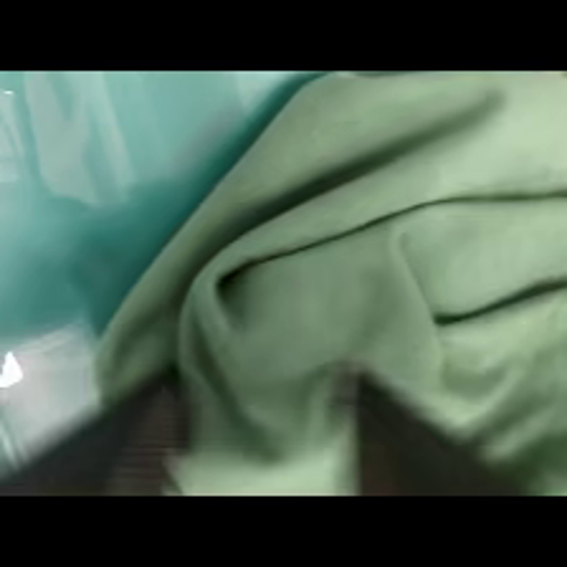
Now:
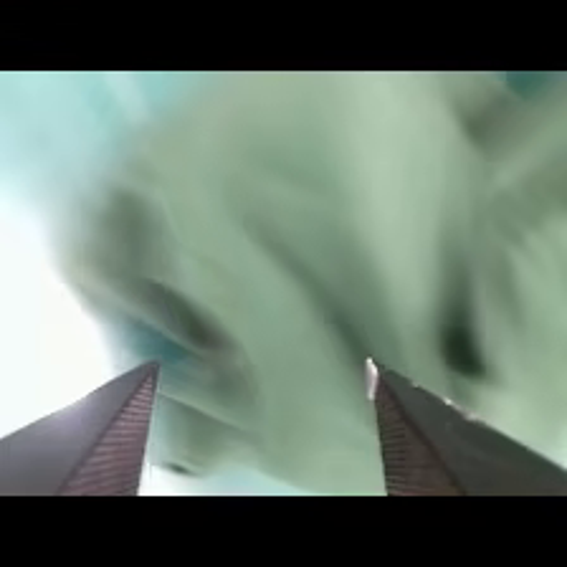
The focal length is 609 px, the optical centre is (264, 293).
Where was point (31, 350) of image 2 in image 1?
out of view
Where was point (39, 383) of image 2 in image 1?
out of view
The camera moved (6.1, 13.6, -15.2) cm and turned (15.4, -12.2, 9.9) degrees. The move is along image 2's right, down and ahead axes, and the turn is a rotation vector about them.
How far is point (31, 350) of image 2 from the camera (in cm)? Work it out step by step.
In image 1: out of view, so can't triangulate
Estimated depth ≈ 33.0 cm
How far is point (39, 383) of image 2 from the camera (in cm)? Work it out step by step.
In image 1: out of view, so can't triangulate
Estimated depth ≈ 33.1 cm
